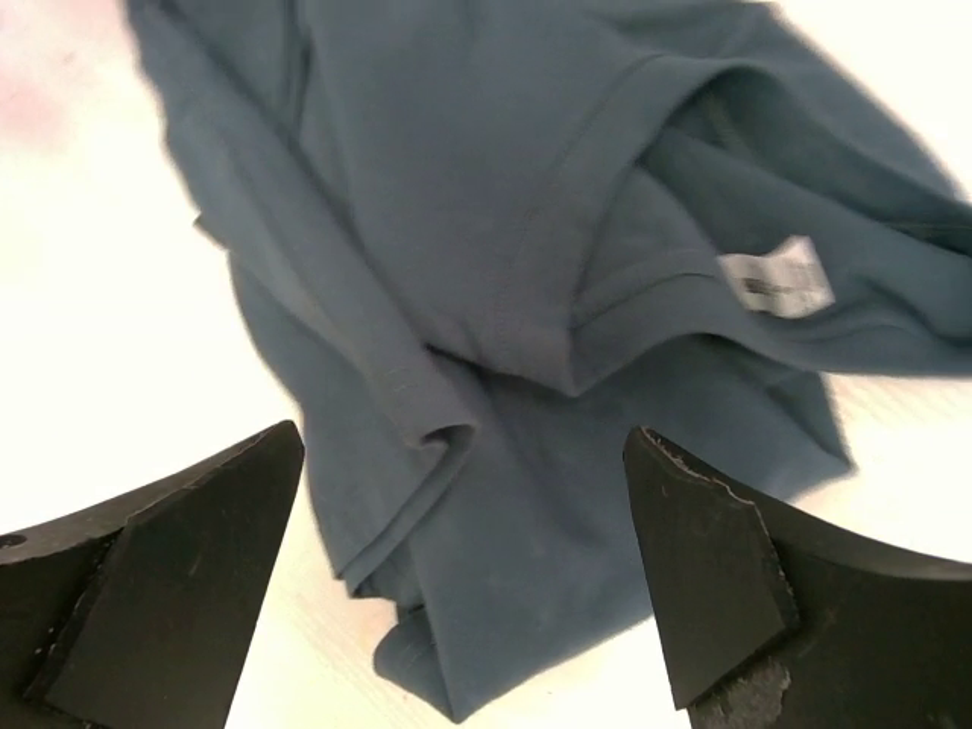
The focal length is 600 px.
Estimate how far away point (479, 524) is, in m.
0.207
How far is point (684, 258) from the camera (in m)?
0.194
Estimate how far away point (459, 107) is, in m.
0.219
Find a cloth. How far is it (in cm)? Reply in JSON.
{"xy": [480, 208], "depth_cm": 21.5}
